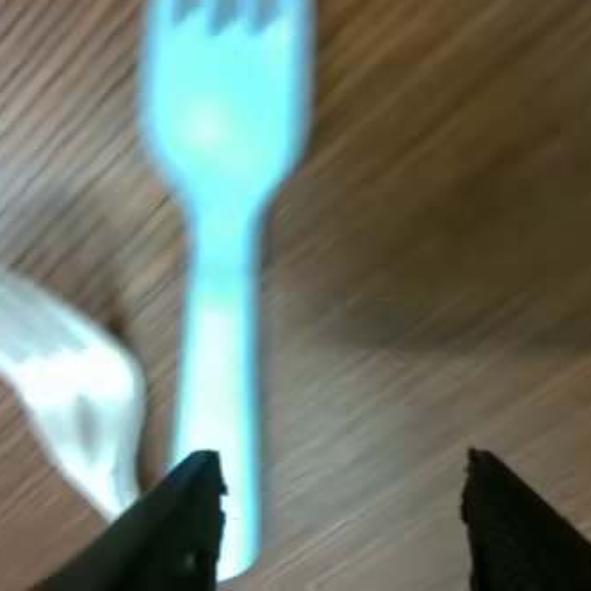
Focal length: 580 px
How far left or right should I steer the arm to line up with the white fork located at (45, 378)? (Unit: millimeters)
65 millimeters to the left
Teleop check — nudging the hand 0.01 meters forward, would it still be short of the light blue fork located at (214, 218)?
yes
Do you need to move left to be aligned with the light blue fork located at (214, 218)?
yes
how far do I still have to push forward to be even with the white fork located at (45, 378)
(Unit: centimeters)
3.2 centimeters
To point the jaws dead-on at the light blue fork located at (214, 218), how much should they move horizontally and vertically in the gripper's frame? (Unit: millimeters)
24 millimeters to the left, then 33 millimeters up
